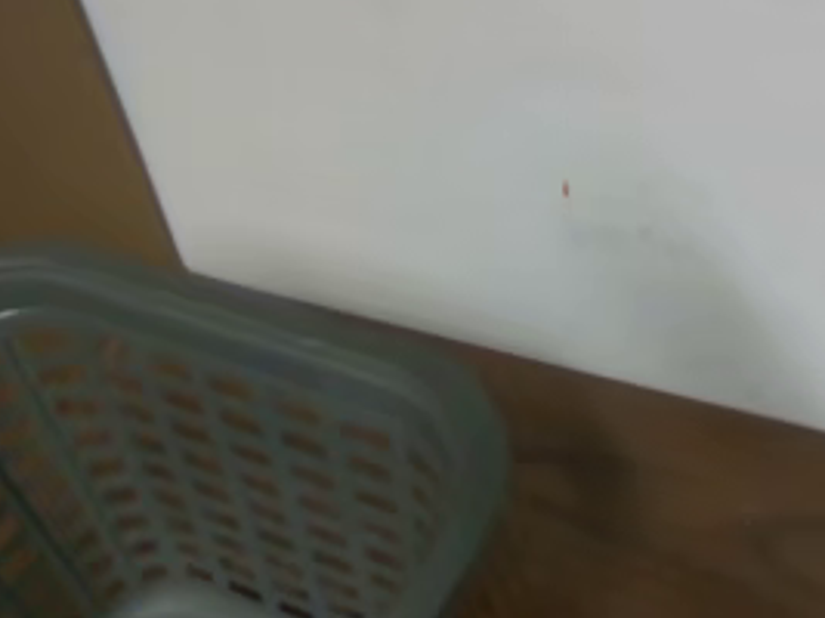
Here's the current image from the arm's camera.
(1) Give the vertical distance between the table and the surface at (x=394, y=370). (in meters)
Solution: 0.277 meters
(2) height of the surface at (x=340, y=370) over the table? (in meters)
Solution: 0.271 meters
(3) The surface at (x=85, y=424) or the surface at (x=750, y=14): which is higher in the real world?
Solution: the surface at (x=750, y=14)
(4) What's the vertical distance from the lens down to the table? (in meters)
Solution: 0.579 meters
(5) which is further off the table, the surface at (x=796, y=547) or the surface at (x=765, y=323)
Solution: the surface at (x=765, y=323)
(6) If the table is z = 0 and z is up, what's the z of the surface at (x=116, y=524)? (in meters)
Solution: 0.101 meters
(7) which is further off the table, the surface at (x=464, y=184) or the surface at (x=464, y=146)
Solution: the surface at (x=464, y=146)
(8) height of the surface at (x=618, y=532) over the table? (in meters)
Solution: 0.000 meters
